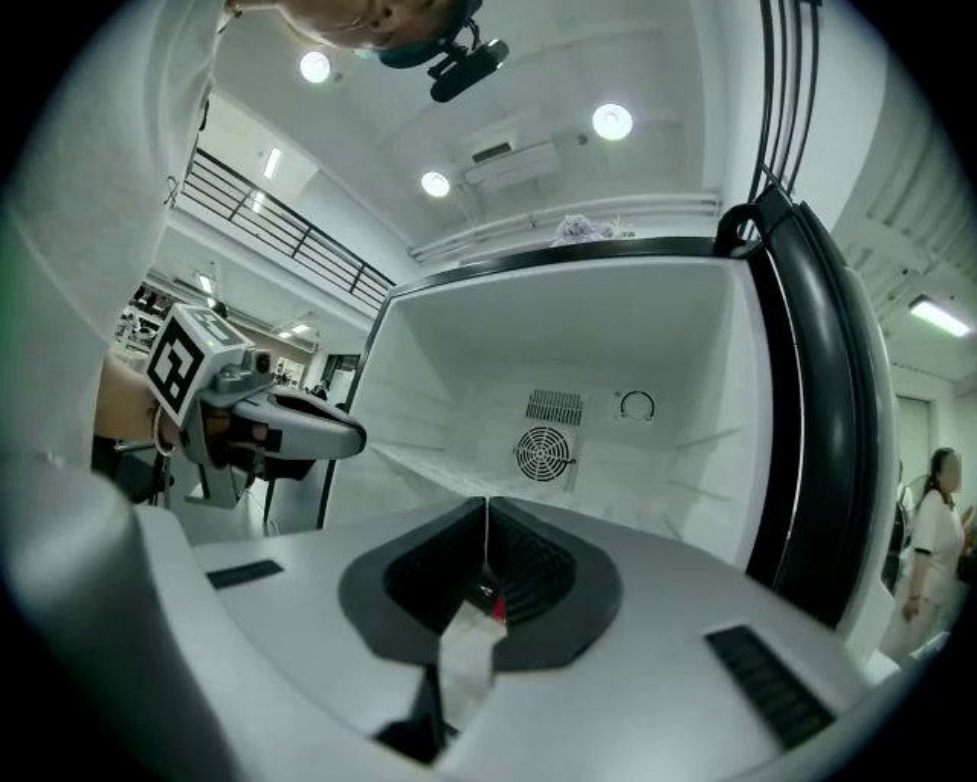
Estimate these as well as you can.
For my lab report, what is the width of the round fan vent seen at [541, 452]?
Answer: roughly 8.0 centimeters
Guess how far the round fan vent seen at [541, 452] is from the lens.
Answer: That's 33.2 centimeters.
